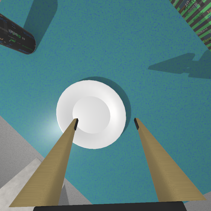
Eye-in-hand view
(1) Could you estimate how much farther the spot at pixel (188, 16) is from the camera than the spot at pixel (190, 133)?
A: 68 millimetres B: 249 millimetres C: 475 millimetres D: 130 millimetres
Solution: A
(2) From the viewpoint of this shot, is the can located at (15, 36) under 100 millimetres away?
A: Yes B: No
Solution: B
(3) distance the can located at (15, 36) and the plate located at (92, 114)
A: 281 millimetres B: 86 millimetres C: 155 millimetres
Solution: A
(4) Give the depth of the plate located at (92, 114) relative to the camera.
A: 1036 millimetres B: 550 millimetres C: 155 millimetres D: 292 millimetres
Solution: D
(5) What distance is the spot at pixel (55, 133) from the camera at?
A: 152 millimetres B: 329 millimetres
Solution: B
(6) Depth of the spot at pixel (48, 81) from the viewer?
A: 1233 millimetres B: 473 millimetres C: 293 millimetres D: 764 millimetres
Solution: C
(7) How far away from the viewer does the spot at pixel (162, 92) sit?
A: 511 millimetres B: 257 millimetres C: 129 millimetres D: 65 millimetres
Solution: B
